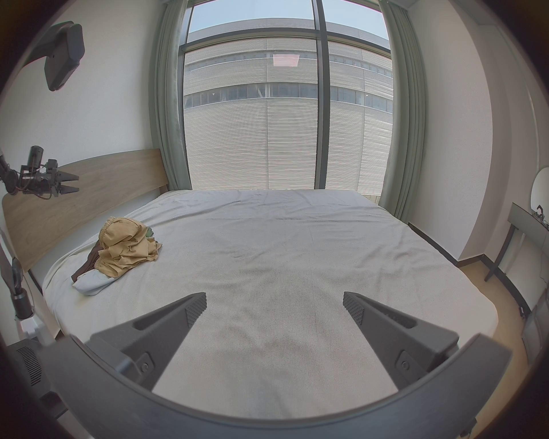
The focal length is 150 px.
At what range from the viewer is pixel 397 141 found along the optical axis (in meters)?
1.05

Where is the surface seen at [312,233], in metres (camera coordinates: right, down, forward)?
(0.167, 0.061, 0.638)

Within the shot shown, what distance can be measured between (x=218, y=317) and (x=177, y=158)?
1514 mm

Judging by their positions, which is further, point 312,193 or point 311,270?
point 312,193

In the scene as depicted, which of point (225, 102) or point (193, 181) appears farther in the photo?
point (193, 181)

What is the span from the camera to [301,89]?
1133 millimetres

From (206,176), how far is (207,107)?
2.416ft

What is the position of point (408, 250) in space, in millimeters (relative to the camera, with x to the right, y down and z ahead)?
(571, 131, 483)

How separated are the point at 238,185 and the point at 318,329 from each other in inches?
58.49

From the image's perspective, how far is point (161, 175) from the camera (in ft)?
4.13

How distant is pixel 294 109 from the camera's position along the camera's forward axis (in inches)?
48.04

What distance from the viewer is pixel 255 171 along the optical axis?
147.9cm

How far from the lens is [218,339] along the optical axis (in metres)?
0.25

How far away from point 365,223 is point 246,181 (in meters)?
1.20

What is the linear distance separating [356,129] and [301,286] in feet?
4.97

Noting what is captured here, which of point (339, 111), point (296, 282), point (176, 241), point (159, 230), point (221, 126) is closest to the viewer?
point (296, 282)

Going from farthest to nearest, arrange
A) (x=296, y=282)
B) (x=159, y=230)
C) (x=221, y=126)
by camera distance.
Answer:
(x=221, y=126) > (x=159, y=230) > (x=296, y=282)

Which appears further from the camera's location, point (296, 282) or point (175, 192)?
point (175, 192)

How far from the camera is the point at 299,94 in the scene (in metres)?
1.15

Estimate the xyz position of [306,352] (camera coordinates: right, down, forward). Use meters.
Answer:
(0.064, 0.258, 0.224)

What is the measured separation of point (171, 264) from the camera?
0.45 metres

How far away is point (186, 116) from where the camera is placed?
122.4cm

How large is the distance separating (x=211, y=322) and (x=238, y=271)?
6.90 inches
